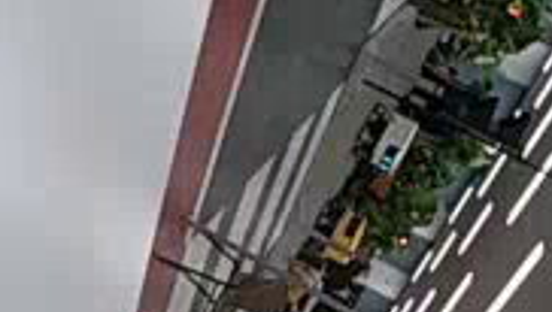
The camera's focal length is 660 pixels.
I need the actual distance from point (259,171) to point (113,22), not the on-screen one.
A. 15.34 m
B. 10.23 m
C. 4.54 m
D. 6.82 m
C.
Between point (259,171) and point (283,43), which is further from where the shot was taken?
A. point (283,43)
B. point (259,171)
B.
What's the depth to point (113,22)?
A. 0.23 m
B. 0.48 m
B.
